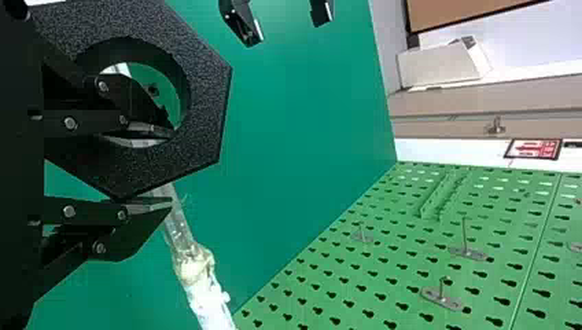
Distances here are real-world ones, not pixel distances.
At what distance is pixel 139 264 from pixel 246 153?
32.5cm

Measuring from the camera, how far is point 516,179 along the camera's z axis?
2.830 feet

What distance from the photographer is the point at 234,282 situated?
71.2cm

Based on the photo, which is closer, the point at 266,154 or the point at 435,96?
the point at 266,154

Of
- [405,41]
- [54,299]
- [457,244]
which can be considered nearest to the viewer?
[54,299]

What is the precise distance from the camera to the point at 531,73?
79.33 inches

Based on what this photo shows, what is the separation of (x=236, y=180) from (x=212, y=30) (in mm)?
335

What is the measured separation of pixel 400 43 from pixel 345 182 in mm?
2291

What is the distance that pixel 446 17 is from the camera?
2518 millimetres

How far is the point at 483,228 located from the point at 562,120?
1031 mm

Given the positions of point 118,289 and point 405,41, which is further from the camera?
point 405,41

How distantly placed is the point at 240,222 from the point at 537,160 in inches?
45.44

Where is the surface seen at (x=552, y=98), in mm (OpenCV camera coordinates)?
(1365, -364, 1538)

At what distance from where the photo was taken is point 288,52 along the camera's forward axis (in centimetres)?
77.4

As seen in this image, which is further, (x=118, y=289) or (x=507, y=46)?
(x=507, y=46)

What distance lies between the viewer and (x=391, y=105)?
2299 mm

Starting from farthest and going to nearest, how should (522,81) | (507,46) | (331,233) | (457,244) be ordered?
1. (507,46)
2. (522,81)
3. (331,233)
4. (457,244)

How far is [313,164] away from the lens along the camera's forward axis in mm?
869

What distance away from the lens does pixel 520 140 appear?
128.5 centimetres

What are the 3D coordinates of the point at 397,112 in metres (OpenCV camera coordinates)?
(0.742, -0.393, 2.094)

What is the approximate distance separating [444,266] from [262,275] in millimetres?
436

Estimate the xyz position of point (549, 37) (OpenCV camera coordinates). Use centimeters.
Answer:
(182.1, -91.9, 207.7)

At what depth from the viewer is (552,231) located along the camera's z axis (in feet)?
2.16
